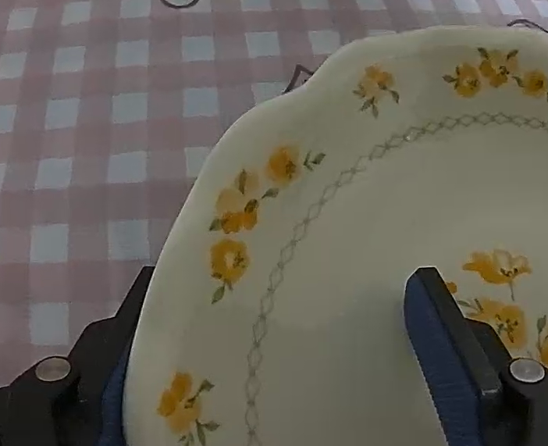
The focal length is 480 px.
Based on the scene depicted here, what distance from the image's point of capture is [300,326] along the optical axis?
0.12 m

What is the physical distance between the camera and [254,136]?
110 millimetres

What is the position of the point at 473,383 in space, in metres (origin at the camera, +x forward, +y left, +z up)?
(0.078, -0.035, -0.030)

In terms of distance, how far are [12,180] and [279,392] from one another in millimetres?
104

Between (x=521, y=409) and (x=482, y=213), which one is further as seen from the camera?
(x=482, y=213)

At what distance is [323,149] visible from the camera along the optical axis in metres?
0.12

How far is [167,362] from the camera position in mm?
91

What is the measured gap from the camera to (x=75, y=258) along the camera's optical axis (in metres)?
0.13

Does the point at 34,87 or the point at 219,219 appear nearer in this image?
the point at 219,219

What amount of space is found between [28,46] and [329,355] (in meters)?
0.15

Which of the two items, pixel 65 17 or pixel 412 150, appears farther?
pixel 65 17

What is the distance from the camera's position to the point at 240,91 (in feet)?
0.52

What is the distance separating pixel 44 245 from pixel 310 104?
0.09 m

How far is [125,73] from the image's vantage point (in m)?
0.16

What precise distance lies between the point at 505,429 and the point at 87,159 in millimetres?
135

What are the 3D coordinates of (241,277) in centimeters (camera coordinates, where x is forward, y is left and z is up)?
(10.9, 0.7, -1.3)

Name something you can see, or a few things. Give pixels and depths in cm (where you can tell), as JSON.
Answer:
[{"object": "checked tablecloth", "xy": [95, 90], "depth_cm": 15.5}, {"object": "scalloped cream plate", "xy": [478, 308]}]

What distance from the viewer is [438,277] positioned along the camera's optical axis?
11.2 centimetres
